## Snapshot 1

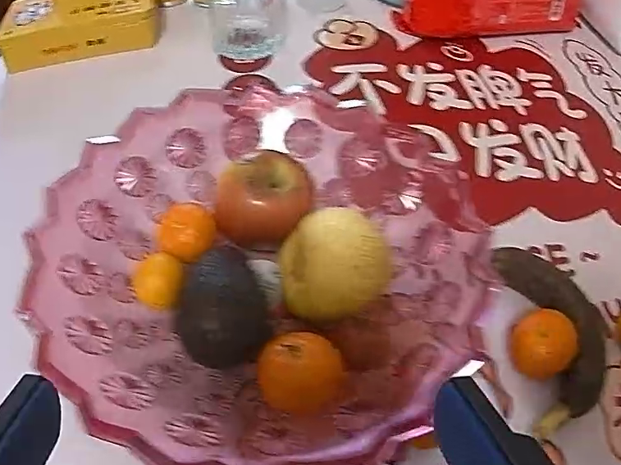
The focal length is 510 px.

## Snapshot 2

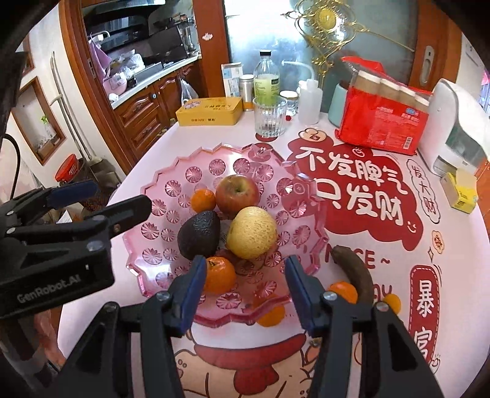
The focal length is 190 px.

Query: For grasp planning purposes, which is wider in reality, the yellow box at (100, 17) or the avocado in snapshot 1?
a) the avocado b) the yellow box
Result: b
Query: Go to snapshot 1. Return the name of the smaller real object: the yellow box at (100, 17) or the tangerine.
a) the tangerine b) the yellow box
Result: a
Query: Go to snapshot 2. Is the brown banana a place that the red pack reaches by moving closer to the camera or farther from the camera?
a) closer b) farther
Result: a
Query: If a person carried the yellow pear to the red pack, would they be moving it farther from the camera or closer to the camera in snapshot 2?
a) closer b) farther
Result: b
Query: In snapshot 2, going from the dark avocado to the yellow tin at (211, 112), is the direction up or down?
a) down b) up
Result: b
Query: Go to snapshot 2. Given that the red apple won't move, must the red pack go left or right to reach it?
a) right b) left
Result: b
